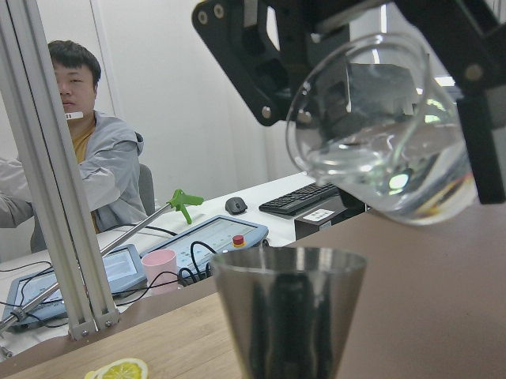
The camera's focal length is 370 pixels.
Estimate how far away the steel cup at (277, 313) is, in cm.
12.9
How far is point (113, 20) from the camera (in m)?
2.25
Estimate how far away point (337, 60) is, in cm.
16.2
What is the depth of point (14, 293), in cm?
83.7
